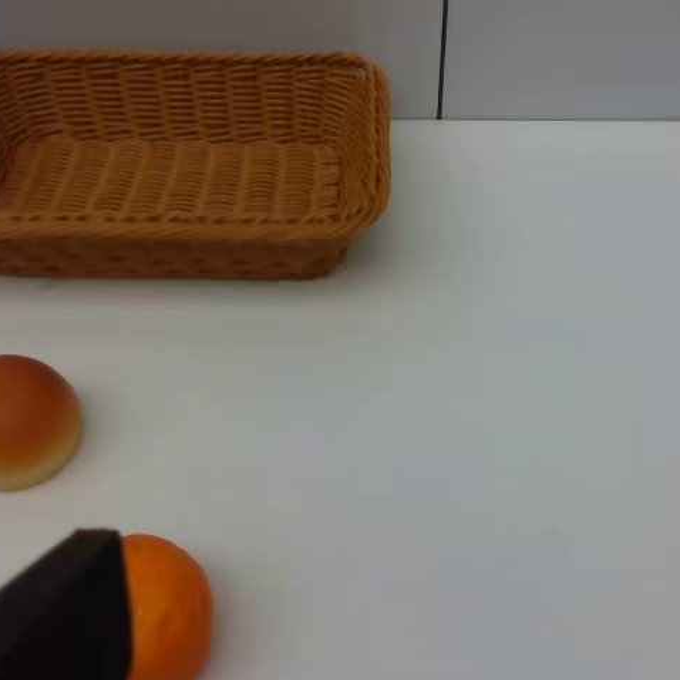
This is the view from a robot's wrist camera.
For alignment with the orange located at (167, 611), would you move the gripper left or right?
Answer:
Left, judging by the image.
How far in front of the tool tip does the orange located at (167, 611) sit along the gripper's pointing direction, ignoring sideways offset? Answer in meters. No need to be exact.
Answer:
0.18 meters or so.
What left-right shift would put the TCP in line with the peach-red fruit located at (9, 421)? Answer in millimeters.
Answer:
Just about 178 millimeters left.
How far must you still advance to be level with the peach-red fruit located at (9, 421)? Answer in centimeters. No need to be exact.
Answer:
28 centimeters or so.
